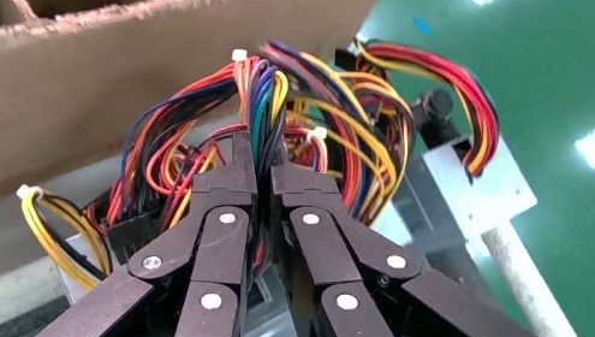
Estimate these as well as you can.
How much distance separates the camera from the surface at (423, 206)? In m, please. 0.378 meters.
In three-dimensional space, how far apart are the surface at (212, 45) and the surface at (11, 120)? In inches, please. 5.4 inches.
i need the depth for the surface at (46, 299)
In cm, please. 31.3 centimeters.
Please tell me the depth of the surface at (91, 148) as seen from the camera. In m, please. 0.372 meters.
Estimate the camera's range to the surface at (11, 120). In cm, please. 29.4 centimeters.
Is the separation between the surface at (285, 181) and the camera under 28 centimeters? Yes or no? Yes.
